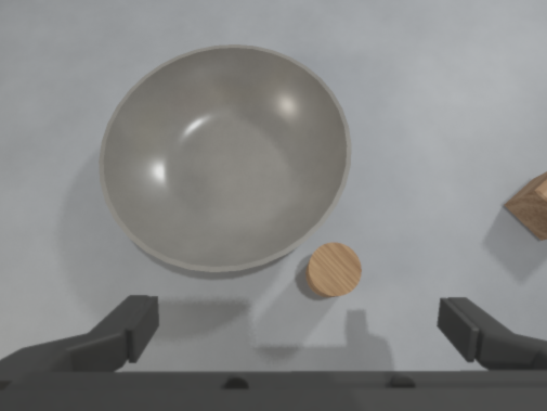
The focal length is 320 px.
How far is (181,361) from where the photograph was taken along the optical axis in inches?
8.21

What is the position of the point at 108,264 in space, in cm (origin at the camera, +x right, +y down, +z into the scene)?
(-11.4, 4.0, 22.9)

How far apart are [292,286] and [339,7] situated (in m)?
0.26

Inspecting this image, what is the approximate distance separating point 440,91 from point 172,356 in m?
0.28

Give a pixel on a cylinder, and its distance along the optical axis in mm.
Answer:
(334, 270), 182 mm

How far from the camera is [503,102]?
0.823 feet

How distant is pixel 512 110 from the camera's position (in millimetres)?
248

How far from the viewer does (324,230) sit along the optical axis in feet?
0.75

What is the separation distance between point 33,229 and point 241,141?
0.536 feet

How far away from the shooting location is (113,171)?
0.693ft

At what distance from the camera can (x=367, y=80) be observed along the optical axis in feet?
0.86

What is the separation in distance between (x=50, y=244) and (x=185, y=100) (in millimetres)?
142

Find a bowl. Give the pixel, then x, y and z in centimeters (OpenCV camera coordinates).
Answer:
(224,157), at (-3.7, -3.7, 24.4)

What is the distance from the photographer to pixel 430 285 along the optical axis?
8.38 inches

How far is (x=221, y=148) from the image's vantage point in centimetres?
24.7

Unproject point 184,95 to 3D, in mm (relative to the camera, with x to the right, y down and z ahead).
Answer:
(-67, -84, 244)
